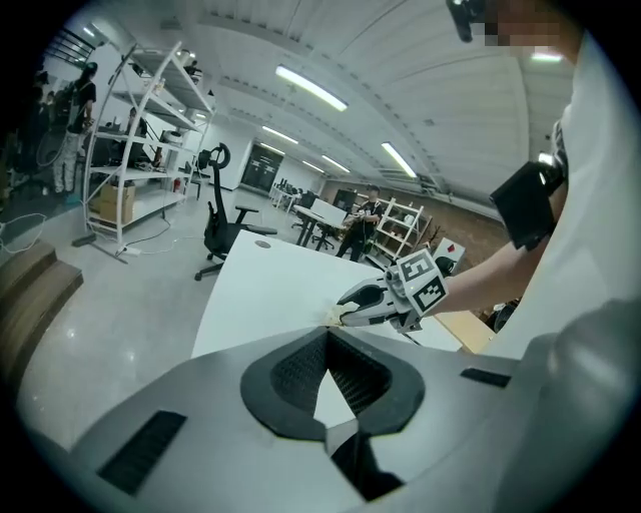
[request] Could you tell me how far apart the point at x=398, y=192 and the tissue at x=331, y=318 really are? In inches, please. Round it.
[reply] 213
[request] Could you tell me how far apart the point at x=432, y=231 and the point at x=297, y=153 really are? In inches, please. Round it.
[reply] 221
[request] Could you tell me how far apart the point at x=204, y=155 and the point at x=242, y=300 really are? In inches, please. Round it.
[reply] 277
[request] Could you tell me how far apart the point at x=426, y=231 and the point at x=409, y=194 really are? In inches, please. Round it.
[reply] 56
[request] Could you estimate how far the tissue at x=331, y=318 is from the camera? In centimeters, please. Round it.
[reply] 26
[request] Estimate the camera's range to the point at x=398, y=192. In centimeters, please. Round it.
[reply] 457
